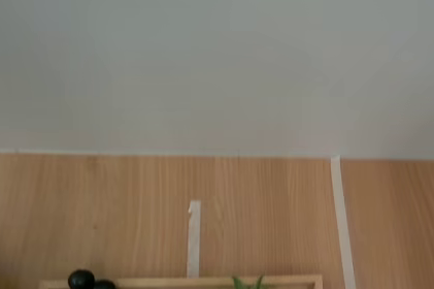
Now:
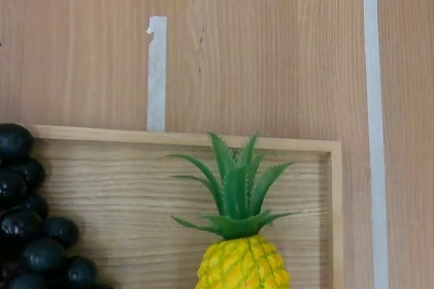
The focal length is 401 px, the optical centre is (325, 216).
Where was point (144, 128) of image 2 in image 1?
[185, 275]
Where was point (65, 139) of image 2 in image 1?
[133, 287]
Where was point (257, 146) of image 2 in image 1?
[263, 282]
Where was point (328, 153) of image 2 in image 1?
[313, 283]
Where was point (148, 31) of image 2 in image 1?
[189, 211]
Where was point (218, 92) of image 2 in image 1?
[235, 247]
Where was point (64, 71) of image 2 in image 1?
[133, 241]
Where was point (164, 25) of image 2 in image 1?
[199, 206]
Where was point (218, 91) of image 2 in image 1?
[235, 246]
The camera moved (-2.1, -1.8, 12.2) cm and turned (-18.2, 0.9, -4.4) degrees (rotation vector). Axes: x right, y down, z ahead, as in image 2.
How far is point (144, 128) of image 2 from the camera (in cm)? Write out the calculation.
Match in image 1: (185, 275)
Lens distortion: small
With the camera's turn undone = (185, 275) rotated by (18.2, -0.9, 4.4) degrees = (177, 135)
Shift in x = 177 − 144 = 33 px
Pixels from centre = 177 − 325 = -148 px
Depth = (focal length × move right − pixels from centre × move ahead) ÷ shift = (401 × (-2.1) − (-148) × 12.2) ÷ 33 = (-842.1 − (-1805.6)) ÷ 33 = 963.5 ÷ 33 = 29.2 cm
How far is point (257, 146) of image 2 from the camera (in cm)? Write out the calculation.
Match in image 1: (263, 282)
Lens distortion: small
With the camera's turn undone = (263, 282) rotated by (18.2, -0.9, 4.4) degrees = (256, 148)
Shift in y = 148 − 146 = 2 px, too small to triangulate
Depth ≈ 27.5 cm
